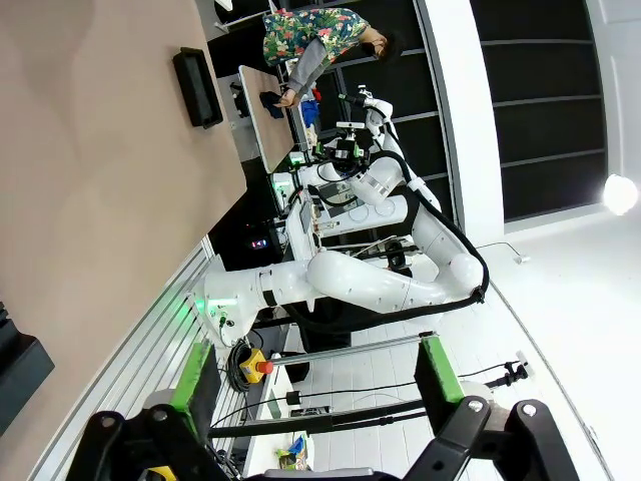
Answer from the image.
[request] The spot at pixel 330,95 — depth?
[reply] The camera is 4.412 meters from the spot at pixel 330,95.
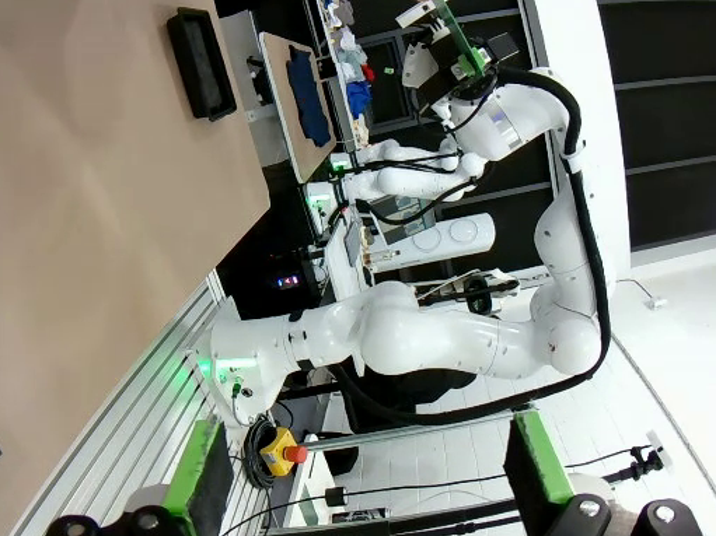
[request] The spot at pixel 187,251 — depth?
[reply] The camera is 0.627 meters from the spot at pixel 187,251.
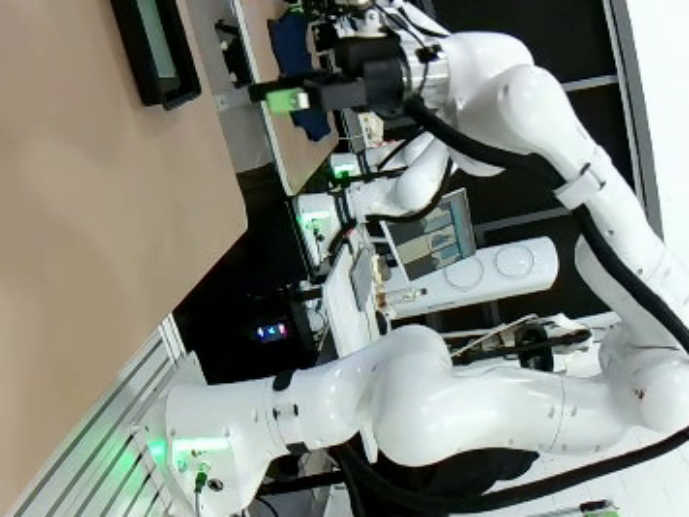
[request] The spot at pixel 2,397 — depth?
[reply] The camera is 0.411 meters from the spot at pixel 2,397.
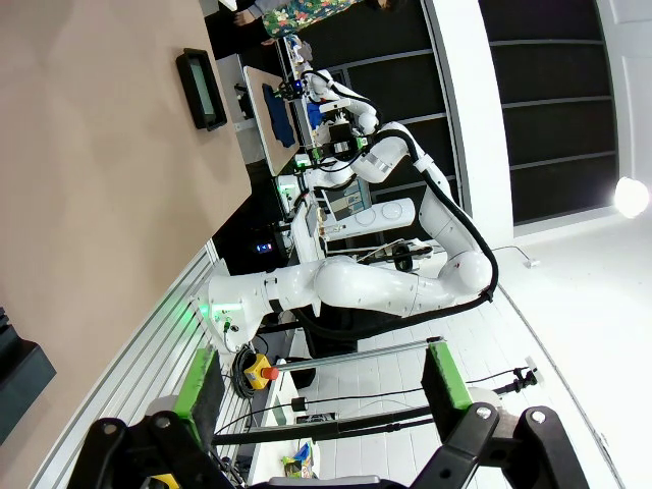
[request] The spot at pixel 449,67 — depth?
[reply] The camera is 3.997 meters from the spot at pixel 449,67.
